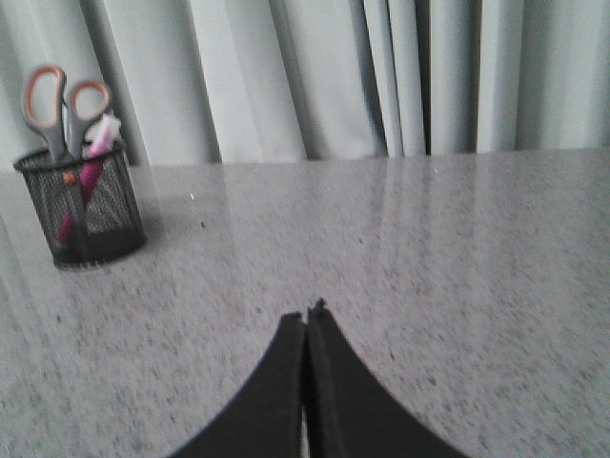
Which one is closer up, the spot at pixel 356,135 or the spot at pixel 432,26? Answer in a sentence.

The spot at pixel 432,26 sits closer.

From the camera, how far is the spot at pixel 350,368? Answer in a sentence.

The depth is 3.3 inches.

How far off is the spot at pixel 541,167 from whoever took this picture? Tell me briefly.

Roughly 20.7 inches.

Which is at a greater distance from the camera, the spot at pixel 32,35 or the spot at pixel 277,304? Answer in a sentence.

The spot at pixel 32,35 is more distant.

